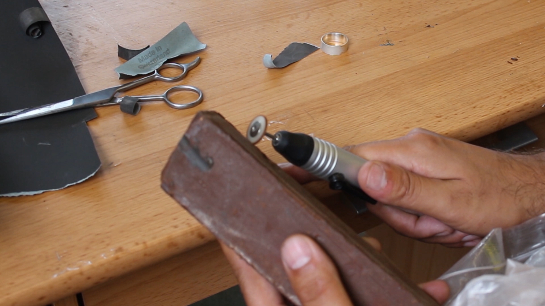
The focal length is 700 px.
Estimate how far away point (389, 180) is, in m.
0.519
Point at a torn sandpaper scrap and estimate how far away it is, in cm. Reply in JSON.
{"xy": [163, 51], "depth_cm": 66.7}
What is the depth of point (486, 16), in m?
0.738
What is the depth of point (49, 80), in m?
0.630
